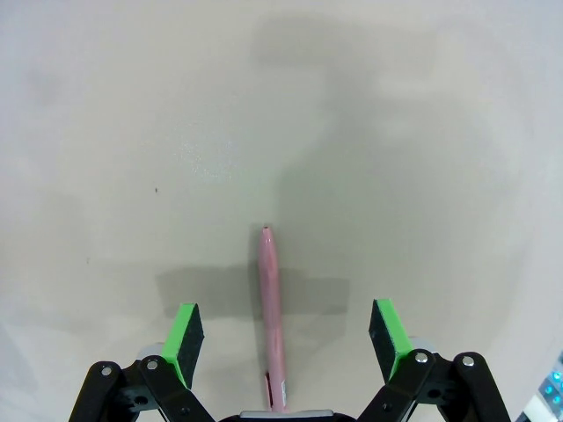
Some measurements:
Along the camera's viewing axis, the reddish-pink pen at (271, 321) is 15.9 centimetres out.
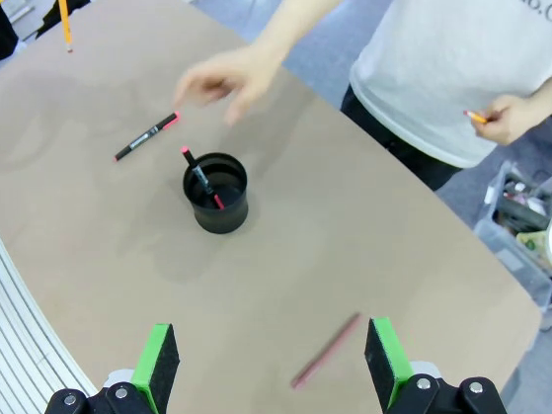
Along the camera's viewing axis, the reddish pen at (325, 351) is 47.1 centimetres out.
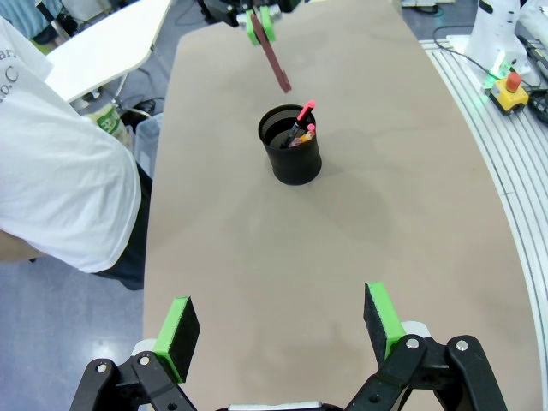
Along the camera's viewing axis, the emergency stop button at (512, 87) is 55.2 centimetres out.
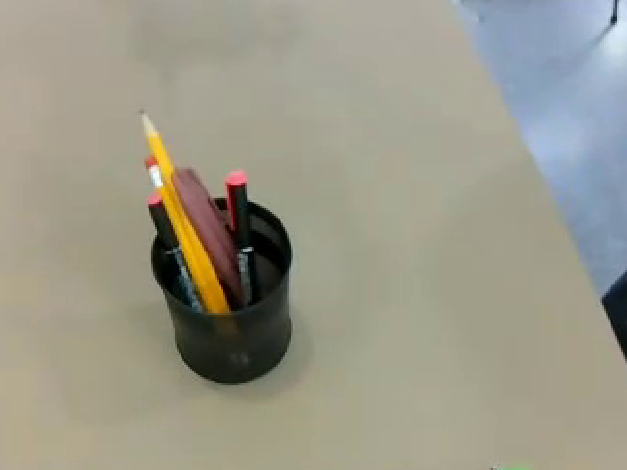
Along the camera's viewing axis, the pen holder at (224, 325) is 39.8 centimetres out.
